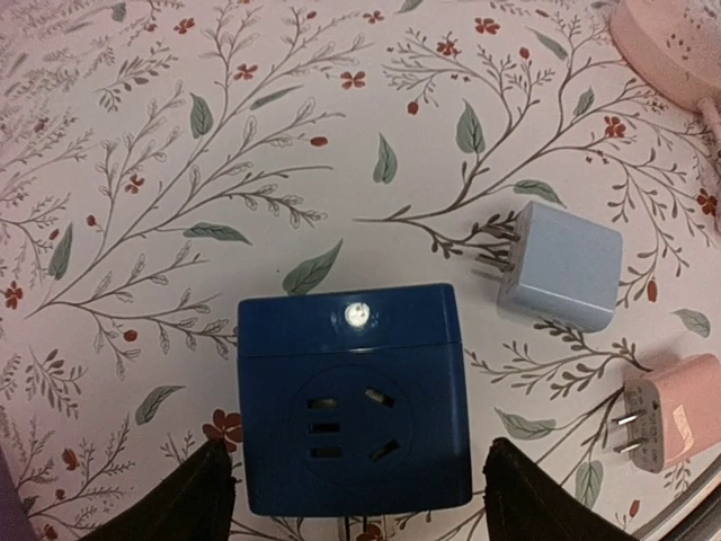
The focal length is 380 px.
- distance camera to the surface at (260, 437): 0.09 m
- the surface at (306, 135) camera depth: 0.18 m
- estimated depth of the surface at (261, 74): 0.19 m
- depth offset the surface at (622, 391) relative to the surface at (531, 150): -0.03 m
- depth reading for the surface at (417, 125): 0.18 m
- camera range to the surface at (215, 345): 0.16 m
